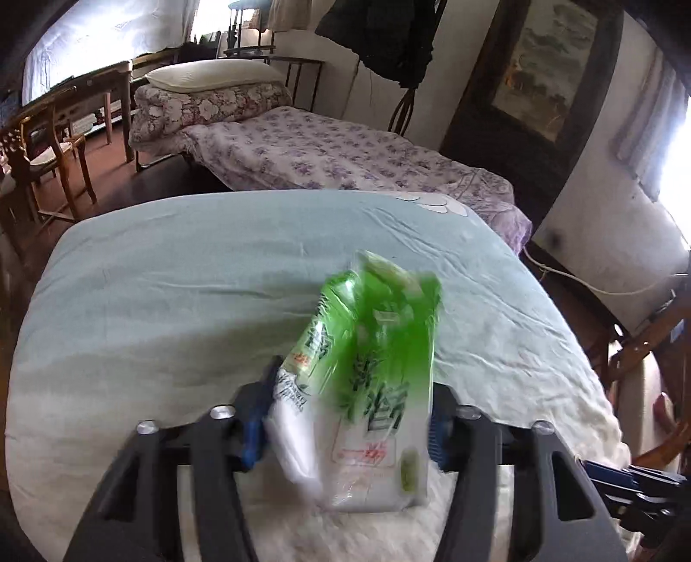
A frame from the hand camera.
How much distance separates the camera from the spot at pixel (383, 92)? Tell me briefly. From where the picture was taken, the spot at pixel (383, 92) is about 109.2 centimetres away.
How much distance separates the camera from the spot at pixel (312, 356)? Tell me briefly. From where the picture was taken, the spot at pixel (312, 356) is about 9.4 centimetres away.
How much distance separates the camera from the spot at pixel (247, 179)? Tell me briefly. From where the picture was taken, the spot at pixel (247, 179) is about 65.9 centimetres away.
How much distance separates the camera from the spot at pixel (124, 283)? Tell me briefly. From where the picture was taken, the spot at pixel (124, 283) is about 11.8 centimetres away.
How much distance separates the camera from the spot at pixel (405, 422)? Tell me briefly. From where the picture was taken, the spot at pixel (405, 422) is about 8.4 centimetres away.
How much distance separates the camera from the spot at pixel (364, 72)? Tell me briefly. From where the picture was taken, the spot at pixel (364, 72) is about 107.1 centimetres away.
